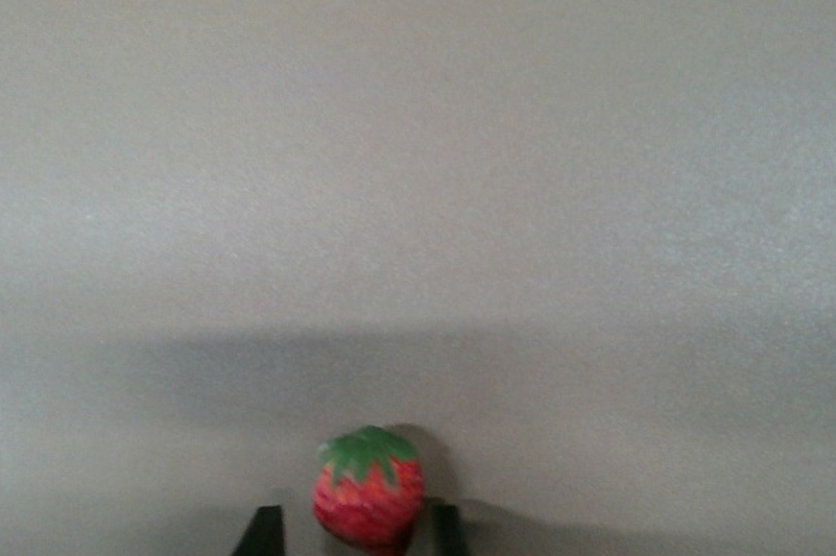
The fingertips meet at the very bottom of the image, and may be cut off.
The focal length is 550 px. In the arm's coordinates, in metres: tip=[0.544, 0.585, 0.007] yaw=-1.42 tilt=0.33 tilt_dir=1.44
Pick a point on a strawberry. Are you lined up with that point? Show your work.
Strawberry: at (369, 493)
Spot straight below the gripper: (357, 532)
Error right in the image ~ 0.011 m
Error up in the image ~ 0.018 m
Image right, in the arm's axes = (cos(yaw), sin(yaw)) = (cos(-1.42), sin(-1.42)) = (0.150, -0.989)
Image up, in the arm's axes = (-sin(yaw), cos(yaw)) = (0.989, 0.150)
Move = error right * image right + error up * image up = 0.011 * (0.150, -0.989) + 0.018 * (0.989, 0.150) = (0.019, -0.008) m
Goal = tip + move = (0.544, 0.585) + (0.019, -0.008) = (0.563, 0.577) m
Length of the move = sqrt(0.019**2 + (-0.008)**2) = 0.021 m
Lined up (within 0.02 m)? 0.021 >= 0.02, so no
